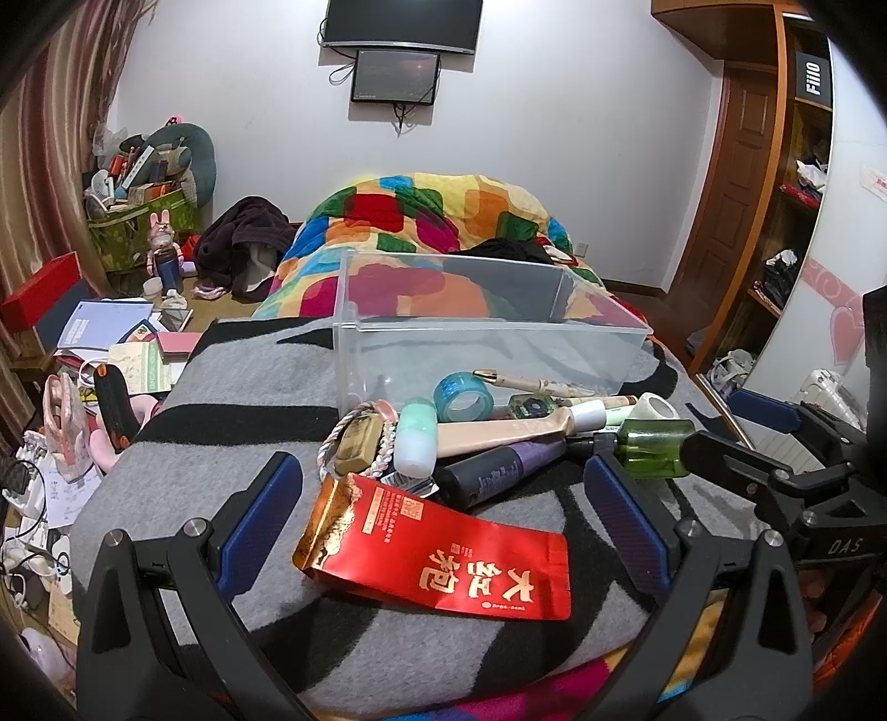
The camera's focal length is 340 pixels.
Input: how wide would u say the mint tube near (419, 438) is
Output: about 0.024 m
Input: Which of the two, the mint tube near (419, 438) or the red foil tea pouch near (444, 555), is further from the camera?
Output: the mint tube
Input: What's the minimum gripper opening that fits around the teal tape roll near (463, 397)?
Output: about 0.039 m
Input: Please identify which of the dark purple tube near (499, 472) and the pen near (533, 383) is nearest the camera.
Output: the dark purple tube
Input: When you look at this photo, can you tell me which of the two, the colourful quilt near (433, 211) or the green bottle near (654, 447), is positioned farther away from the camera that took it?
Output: the colourful quilt
